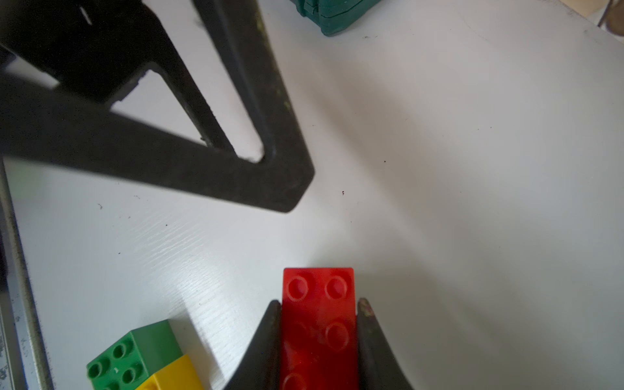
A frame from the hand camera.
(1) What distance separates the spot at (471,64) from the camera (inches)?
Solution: Looks like 11.1 inches.
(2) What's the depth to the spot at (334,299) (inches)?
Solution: I'd say 3.3 inches.
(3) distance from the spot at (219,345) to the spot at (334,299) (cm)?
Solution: About 15.3 centimetres, straight-line.
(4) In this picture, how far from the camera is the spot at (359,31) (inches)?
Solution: 11.6 inches or so.
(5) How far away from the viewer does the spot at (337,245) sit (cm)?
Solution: 20.7 centimetres or so.
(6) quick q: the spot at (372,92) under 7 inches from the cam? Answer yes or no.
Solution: No
